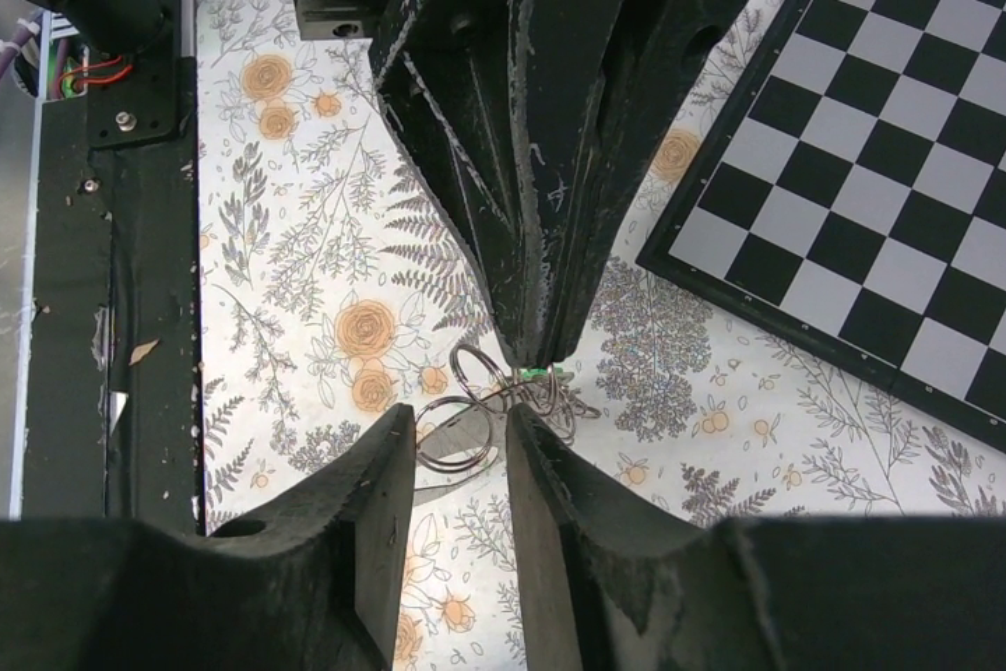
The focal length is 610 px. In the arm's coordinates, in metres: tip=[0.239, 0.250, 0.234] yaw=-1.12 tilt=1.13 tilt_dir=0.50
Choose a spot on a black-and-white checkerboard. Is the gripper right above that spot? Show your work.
Black-and-white checkerboard: pixel (854, 227)
Where the gripper would land: (500, 467)
Offset right in the picture ≈ 0.216 m
Offset up in the picture ≈ 0.137 m
Picture right, in the arm's axes = (cos(yaw), sin(yaw)) = (cos(-1.12), sin(-1.12)) = (0.436, -0.900)
Picture up, in the arm's axes = (-sin(yaw), cos(yaw)) = (0.900, 0.436)
Move = offset right × picture right + offset up × picture up = 0.216 × (0.436, -0.900) + 0.137 × (0.900, 0.436) = (0.217, -0.135) m
Target = tip + move = (0.239, 0.250) + (0.217, -0.135) = (0.456, 0.115) m
Distance to move = √(0.217² + (-0.135)²) = 0.256 m
Lined up (within 0.02 m)? 0.256 ≥ 0.02, so no
